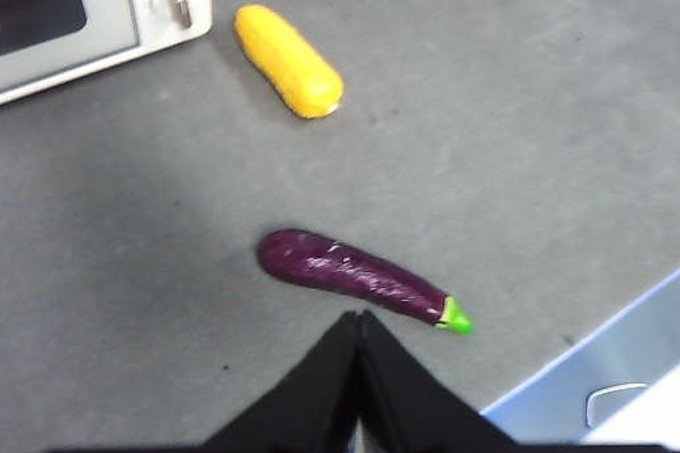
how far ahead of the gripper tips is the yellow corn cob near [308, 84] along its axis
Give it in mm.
401 mm
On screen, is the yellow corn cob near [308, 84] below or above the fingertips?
above
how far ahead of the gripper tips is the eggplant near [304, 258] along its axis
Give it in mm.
288 mm
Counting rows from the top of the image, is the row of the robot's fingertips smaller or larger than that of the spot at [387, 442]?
smaller
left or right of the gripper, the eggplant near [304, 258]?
left
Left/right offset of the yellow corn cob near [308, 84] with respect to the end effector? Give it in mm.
42 mm left
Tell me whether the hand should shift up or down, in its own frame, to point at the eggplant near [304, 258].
down
